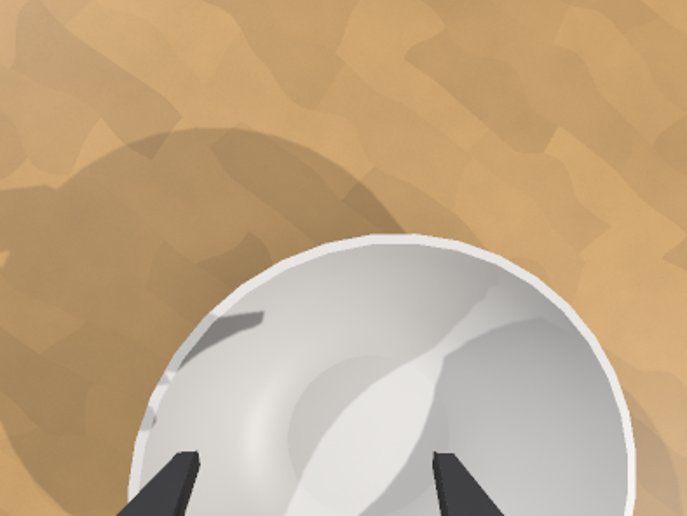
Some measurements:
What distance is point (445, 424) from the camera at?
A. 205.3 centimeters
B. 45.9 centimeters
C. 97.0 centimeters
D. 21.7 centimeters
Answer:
D
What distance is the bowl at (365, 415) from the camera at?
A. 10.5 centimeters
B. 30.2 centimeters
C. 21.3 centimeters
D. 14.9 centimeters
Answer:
C
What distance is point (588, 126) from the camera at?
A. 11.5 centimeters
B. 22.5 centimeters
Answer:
B
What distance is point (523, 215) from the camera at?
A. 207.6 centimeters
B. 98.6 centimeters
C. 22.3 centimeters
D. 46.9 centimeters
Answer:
C
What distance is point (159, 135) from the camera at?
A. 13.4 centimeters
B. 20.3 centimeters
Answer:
B
